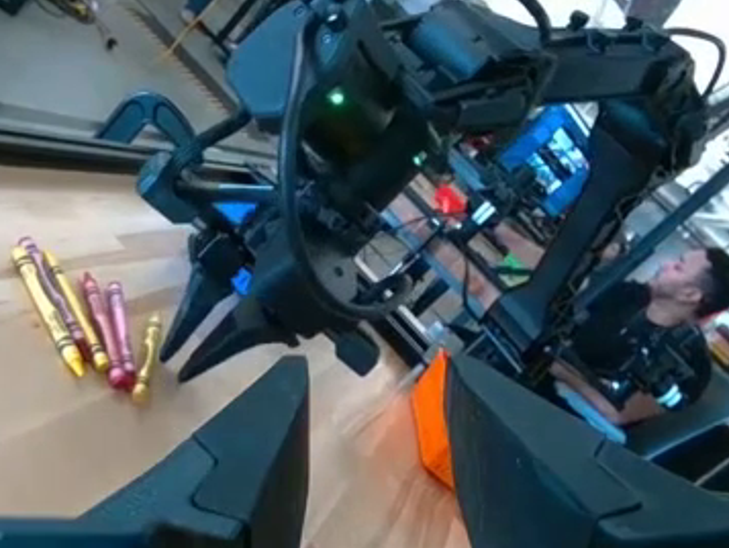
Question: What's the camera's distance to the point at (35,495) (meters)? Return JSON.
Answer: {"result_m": 0.270}

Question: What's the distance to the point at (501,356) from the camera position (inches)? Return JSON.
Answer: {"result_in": 29.4}

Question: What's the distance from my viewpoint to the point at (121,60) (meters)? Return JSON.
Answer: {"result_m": 3.730}

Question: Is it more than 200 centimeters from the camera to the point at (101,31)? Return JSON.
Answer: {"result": true}

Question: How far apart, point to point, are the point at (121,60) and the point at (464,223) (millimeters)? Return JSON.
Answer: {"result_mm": 2680}

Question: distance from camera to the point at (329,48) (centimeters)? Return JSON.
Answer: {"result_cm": 30.9}

